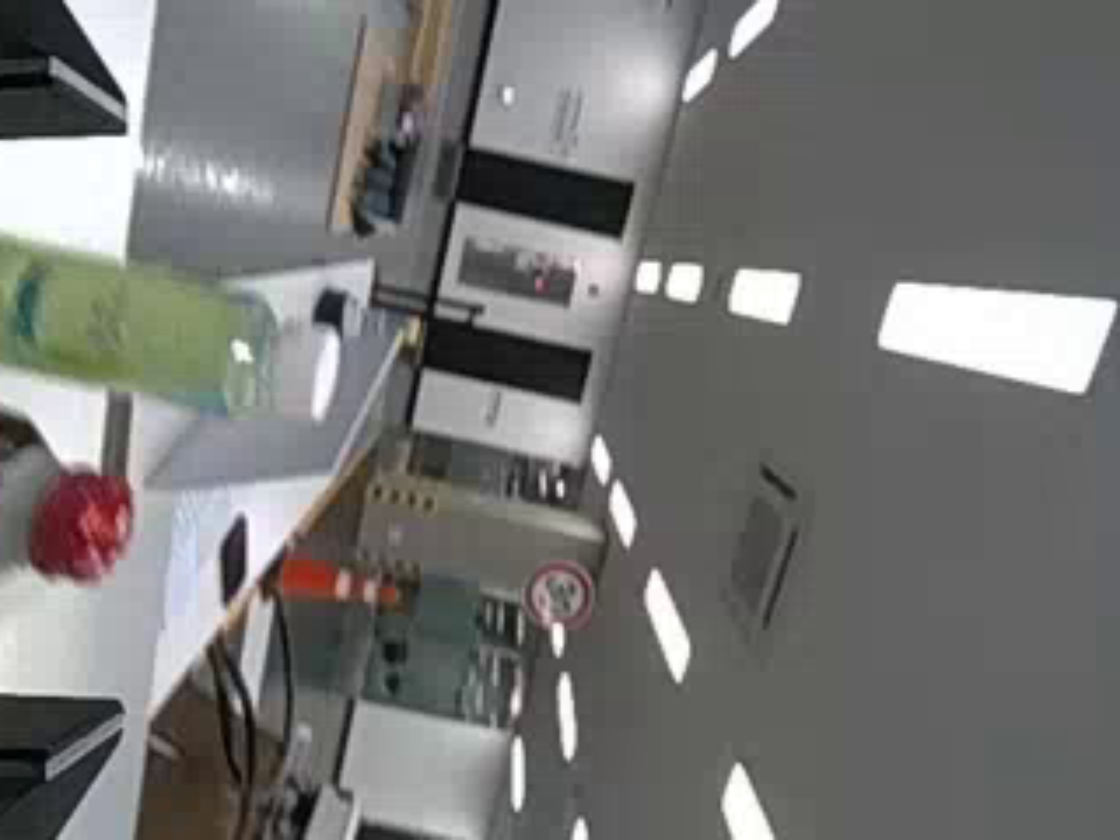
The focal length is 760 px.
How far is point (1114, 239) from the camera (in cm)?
225.0
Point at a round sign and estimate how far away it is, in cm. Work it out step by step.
Position in the image: (561, 586)
Edge pixels: (526, 595), (593, 595)
Size in pixels = 593 - 526 = 67 px
Physical size ~ 43.7 cm
Depth = focal length * physical size / size in pixels = 760 * 43.7 / 67 = 495.7 cm
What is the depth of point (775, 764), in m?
3.580
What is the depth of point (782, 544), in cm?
399.6
